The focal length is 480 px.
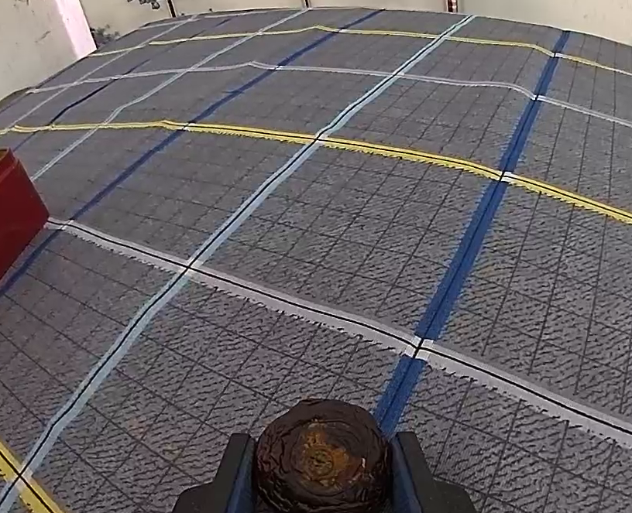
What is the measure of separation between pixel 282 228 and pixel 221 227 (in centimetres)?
3.0

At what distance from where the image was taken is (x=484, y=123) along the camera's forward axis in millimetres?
256

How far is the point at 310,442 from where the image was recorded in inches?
4.23

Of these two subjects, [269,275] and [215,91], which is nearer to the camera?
[269,275]

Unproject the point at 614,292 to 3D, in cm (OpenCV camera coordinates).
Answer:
(11.1, 1.0, 15.3)

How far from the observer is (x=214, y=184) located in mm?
247

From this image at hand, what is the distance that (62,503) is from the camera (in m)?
0.12

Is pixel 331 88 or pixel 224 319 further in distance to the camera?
pixel 331 88

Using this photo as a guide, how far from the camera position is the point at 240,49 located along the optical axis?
444mm

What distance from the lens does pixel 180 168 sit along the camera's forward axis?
0.882ft

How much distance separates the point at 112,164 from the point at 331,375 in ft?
0.75

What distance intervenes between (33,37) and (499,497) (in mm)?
1988

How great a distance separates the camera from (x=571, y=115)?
10.10 inches

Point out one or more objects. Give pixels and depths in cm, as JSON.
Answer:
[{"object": "plaid cloth", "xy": [558, 280], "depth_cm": 16.1}]

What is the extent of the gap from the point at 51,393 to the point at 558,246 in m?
0.21

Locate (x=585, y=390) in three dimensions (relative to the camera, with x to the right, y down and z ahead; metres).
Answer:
(0.084, 0.039, 0.127)

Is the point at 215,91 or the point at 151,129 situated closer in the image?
the point at 151,129

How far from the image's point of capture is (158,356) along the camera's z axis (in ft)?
0.54
